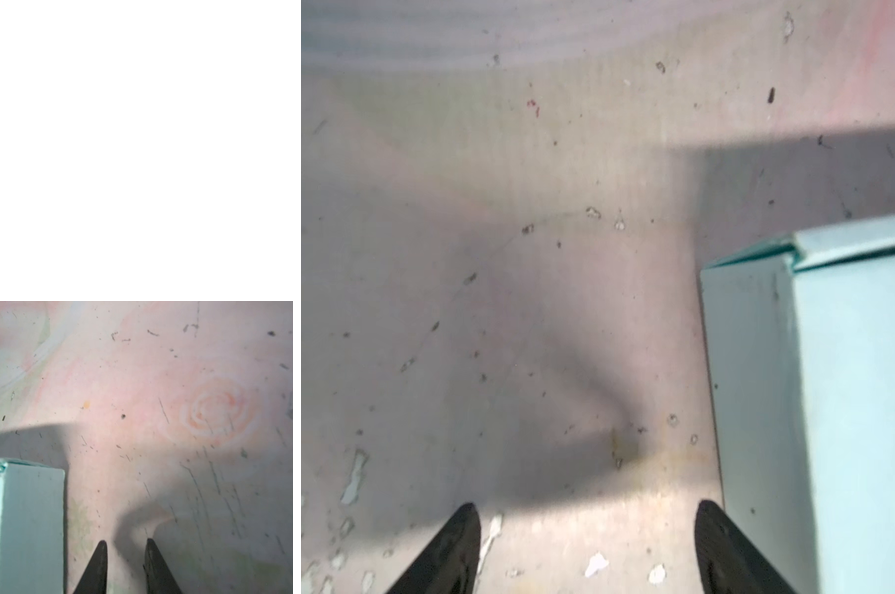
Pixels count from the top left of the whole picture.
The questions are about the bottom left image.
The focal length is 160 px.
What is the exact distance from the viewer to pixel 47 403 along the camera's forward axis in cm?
13.4

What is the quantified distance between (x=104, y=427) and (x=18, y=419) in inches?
3.56

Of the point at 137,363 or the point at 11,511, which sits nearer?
the point at 11,511

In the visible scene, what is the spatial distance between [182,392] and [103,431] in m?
0.058

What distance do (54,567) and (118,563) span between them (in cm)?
4.1

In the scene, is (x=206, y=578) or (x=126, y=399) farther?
(x=126, y=399)

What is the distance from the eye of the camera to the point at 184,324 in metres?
0.121

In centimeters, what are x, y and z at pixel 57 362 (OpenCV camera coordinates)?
(-8.0, -7.1, 14.0)

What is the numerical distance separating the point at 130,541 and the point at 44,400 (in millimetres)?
127

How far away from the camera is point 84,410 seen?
0.125 m

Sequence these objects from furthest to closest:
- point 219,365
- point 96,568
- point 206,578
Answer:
point 219,365, point 206,578, point 96,568

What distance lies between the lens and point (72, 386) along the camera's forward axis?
0.431ft

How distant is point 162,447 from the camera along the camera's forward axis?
4.23 inches

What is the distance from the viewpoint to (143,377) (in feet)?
0.392

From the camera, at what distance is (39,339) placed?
0.493ft

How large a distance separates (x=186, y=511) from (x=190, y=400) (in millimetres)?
63

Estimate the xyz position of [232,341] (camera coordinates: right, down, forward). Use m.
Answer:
(0.051, -0.060, 0.112)

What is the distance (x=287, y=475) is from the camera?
93 millimetres

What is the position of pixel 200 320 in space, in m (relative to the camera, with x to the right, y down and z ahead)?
(0.034, -0.078, 0.119)

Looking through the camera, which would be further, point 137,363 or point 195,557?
point 137,363

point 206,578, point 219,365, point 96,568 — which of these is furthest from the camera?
point 219,365

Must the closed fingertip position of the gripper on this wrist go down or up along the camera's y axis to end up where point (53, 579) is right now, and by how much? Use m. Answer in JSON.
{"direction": "down", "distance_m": 0.023}

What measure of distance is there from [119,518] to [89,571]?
0.128 feet

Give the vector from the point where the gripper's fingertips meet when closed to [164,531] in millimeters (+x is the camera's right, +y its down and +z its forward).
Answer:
(24, -8, 7)

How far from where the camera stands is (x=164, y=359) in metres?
0.119

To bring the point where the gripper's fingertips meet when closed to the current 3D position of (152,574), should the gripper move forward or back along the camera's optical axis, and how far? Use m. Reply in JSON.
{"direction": "back", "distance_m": 0.021}

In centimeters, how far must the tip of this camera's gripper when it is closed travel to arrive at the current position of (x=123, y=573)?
1.9
